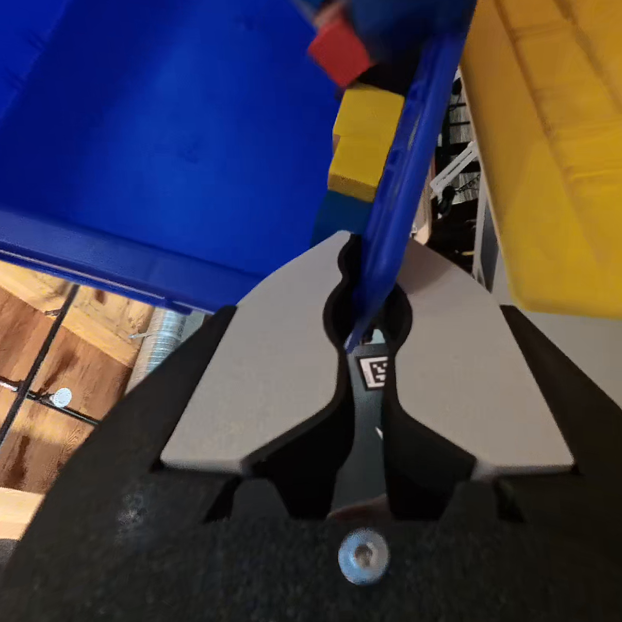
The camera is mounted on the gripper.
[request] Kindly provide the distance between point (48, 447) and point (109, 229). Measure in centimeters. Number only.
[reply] 361.7
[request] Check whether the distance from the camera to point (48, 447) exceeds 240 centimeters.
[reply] yes
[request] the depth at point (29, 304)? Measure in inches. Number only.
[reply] 124.4
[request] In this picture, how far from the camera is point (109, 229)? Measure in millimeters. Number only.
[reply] 201
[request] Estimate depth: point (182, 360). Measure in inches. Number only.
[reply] 3.4
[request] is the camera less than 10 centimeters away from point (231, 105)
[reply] no
